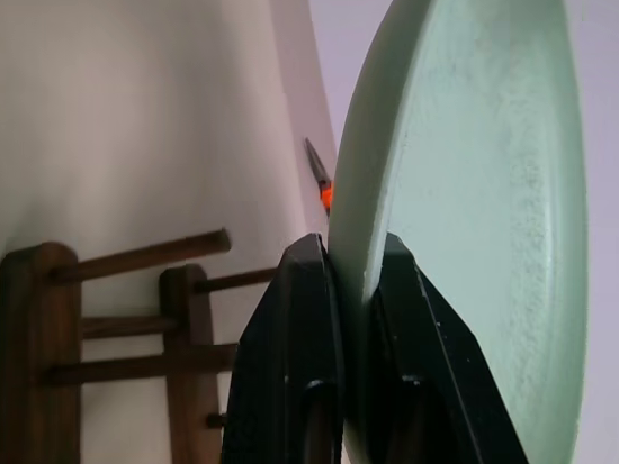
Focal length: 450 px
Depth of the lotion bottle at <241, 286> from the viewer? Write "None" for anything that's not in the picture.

None

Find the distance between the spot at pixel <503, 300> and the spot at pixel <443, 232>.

0.06 m

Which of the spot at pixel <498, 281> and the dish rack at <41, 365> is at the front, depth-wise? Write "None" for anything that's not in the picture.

the dish rack at <41, 365>

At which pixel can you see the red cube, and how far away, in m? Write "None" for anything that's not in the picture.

None

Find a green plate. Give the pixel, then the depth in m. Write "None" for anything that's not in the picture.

<474, 232>, 0.17 m

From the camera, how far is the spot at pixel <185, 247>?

0.17 m

